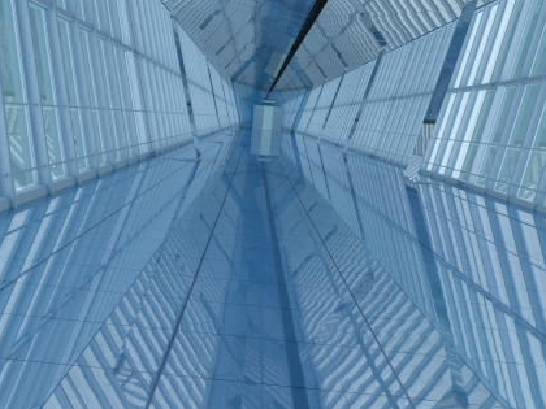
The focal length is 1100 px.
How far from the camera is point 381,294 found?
26.1 feet

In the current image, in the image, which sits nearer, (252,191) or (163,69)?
(252,191)

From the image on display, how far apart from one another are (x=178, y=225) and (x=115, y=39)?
38.6 feet

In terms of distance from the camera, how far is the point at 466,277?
9338mm

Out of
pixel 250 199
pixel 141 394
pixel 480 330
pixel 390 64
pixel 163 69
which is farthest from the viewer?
pixel 390 64

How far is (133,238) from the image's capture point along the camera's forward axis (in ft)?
32.0

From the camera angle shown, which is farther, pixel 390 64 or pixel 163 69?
pixel 390 64

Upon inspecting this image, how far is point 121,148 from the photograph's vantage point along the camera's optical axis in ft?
67.9

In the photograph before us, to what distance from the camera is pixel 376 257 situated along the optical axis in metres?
10.1

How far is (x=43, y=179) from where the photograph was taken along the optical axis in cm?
1321

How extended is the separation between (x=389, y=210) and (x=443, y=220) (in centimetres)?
93

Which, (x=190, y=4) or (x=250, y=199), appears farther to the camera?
(x=190, y=4)

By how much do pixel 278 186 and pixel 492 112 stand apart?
7.90 meters

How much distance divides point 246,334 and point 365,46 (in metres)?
39.3

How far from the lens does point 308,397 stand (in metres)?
4.91

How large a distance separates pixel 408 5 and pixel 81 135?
8.45 metres

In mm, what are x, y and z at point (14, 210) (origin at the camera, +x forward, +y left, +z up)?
(11009, 2393, -51)

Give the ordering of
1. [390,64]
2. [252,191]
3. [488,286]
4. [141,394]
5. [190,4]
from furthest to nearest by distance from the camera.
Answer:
[390,64] > [190,4] > [252,191] > [488,286] > [141,394]

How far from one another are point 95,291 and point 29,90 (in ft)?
21.9

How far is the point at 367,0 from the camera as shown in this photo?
2495cm

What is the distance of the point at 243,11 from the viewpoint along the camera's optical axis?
3192 cm

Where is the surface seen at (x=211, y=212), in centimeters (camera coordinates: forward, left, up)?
(1294, 67, -7)

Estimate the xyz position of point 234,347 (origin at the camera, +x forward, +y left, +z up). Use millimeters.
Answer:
(5746, 178, -611)
